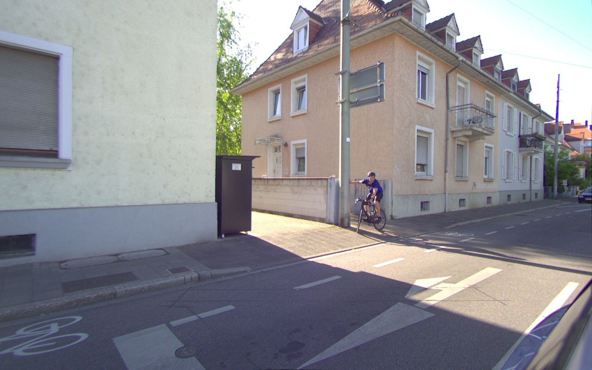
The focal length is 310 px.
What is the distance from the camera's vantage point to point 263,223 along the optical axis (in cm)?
977

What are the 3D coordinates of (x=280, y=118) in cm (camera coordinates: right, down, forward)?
(-66, -351, 1768)

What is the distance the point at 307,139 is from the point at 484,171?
11.2 metres

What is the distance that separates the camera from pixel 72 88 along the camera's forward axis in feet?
17.9

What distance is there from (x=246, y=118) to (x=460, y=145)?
42.4ft

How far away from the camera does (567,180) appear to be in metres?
34.1

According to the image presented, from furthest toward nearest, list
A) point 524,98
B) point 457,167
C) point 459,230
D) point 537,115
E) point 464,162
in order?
1. point 537,115
2. point 524,98
3. point 464,162
4. point 457,167
5. point 459,230

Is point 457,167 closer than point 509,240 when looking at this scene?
No

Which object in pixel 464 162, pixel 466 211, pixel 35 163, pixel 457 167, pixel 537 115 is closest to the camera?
pixel 35 163

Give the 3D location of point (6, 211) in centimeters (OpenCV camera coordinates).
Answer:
(-454, 47, 487)

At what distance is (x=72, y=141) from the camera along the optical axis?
5.45 m

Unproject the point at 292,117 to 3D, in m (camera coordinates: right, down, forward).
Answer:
(0.02, -3.38, 16.85)

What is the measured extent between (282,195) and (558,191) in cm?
3327

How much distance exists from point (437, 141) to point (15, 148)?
14777mm

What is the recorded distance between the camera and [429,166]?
47.2ft

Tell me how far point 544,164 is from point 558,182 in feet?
16.9

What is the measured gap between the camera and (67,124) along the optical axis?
538 centimetres

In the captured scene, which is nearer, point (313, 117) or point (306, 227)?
point (306, 227)

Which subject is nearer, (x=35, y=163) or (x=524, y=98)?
(x=35, y=163)

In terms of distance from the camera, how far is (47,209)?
17.0 feet

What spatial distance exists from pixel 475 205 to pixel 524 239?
32.7 ft

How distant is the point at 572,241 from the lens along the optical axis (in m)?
8.05

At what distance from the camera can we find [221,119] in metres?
29.9
